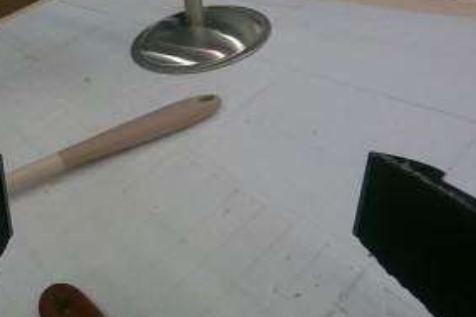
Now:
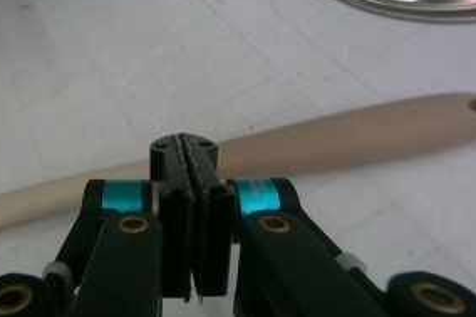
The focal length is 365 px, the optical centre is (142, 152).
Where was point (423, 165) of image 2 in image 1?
[188, 132]
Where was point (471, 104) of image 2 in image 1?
[200, 99]
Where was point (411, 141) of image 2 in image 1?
[174, 119]
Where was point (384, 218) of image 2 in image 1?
[170, 158]
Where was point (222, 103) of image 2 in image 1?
[90, 130]
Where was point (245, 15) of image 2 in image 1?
[103, 87]
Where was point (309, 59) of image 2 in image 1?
[136, 100]
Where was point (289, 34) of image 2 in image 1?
[126, 91]
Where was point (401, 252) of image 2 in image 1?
[177, 168]
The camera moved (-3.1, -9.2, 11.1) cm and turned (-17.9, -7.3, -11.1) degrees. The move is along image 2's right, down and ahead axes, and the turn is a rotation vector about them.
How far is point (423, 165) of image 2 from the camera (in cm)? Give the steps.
In image 1: (188, 132)
Lens distortion: small
With the camera's turn undone = (188, 132) rotated by (17.9, 7.3, 11.1) degrees = (256, 25)
Parallax in x = 256 - 423 = -167 px
Pixels from centre = 256 - 142 = 114 px
Depth = (focal length * move right - pixels from centre * move ahead) / parallax = (365 * (-3.1) - 114 * 11.1) / (-167) = (-1131.5 - 1265.4) / (-167) = -2396.9 / (-167) = 14.4 cm
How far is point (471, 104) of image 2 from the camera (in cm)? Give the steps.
In image 1: (200, 99)
Lens distortion: small
With the camera's turn undone = (200, 99) rotated by (17.9, 7.3, 11.1) degrees = (280, -11)
Parallax in x = 280 - 471 = -191 px
Pixels from centre = 280 - 142 = 138 px
Depth = (focal length * move right - pixels from centre * move ahead) / parallax = (365 * (-3.1) - 138 * 11.1) / (-191) = (-1131.5 - 1531.8) / (-191) = -2663.3 / (-191) = 13.9 cm
